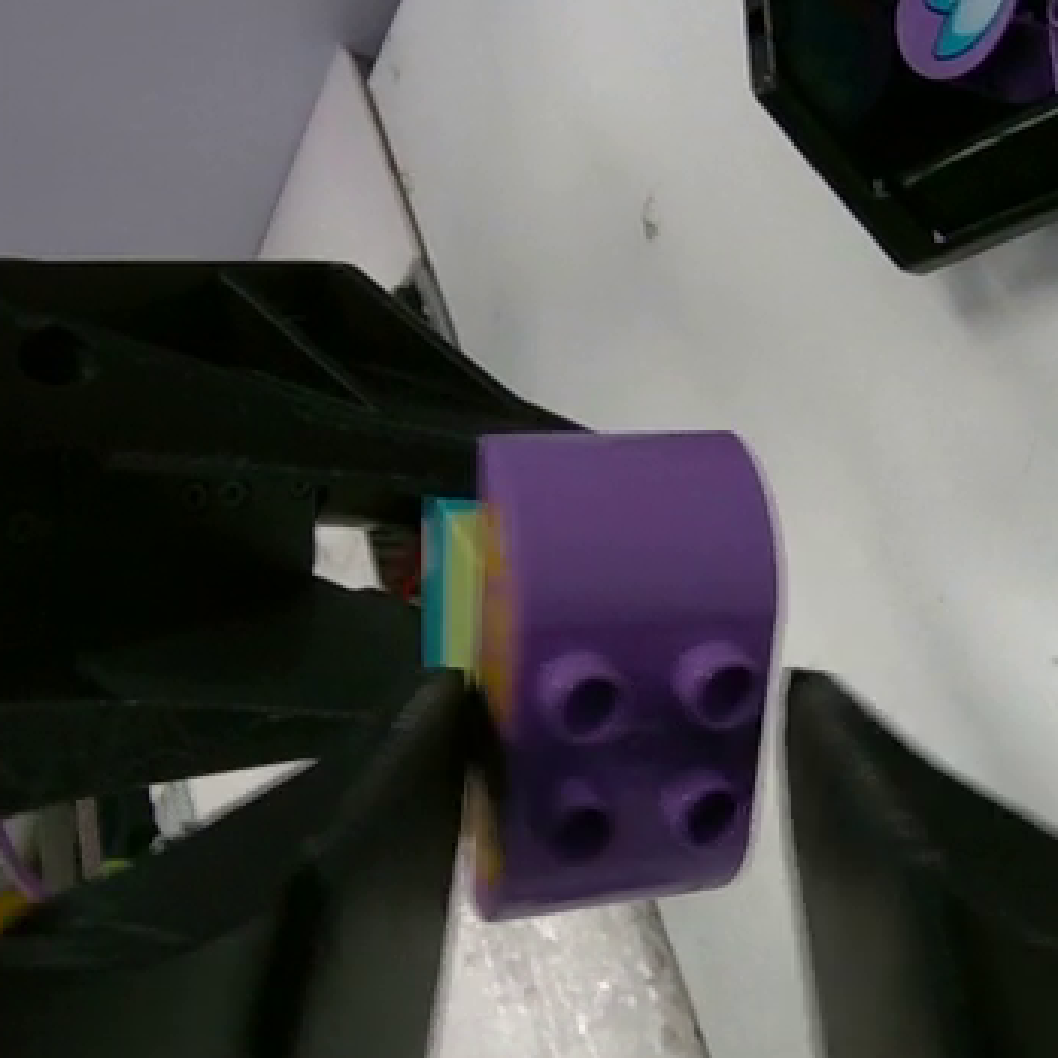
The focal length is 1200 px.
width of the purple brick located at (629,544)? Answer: about 32 mm
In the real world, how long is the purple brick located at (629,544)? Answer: about 55 mm
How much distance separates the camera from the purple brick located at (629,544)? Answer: about 131 mm
